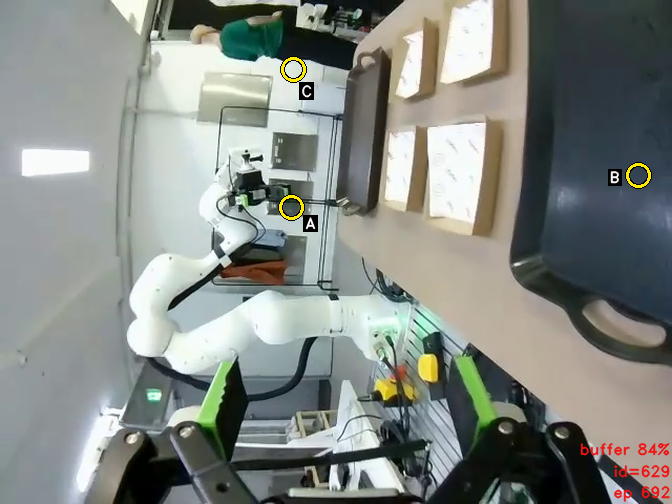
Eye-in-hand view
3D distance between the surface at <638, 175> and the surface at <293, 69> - 4.42 m
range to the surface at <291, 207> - 4.31 m
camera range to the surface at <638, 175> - 0.23 m
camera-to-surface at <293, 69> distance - 4.02 m
